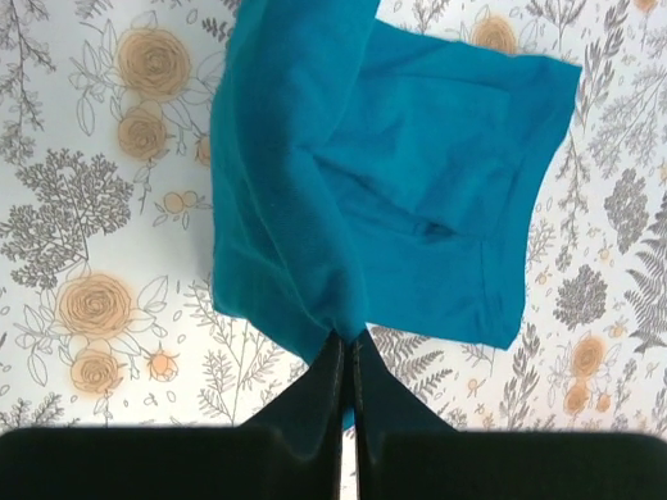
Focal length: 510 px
(1) the spot at pixel (21, 421) or the spot at pixel (479, 321) nearer to camera
Solution: the spot at pixel (21, 421)
